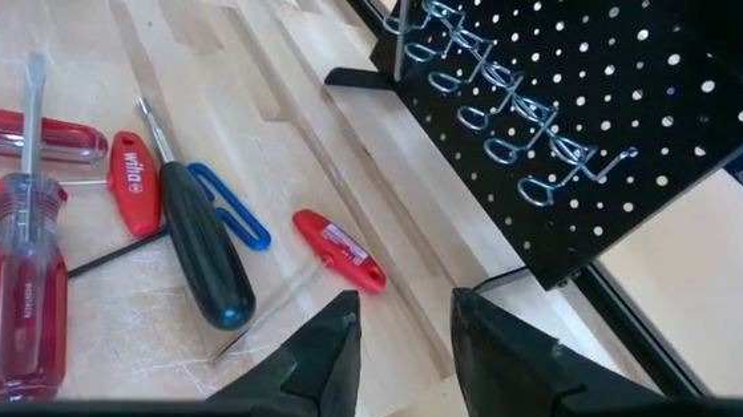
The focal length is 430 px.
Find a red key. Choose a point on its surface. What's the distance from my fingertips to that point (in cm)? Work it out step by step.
Where the fingertips would meet: pixel (405, 310), depth ≈ 10.9 cm
Red key: pixel (338, 250), depth ≈ 28.4 cm
Ahead = object depth - fingertip depth = 28.4 - 10.9 = 17.5 cm
Right of the fingertips ≈ -2.7 cm
Down from the fingertips ≈ -1.0 cm
Distance = √(ahead² + right² + down²) = √(17.5² + (-2.7)² + (-1.0)²) = 17.7 cm
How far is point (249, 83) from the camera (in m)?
0.383
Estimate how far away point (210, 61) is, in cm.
37.8
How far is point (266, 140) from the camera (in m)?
0.344
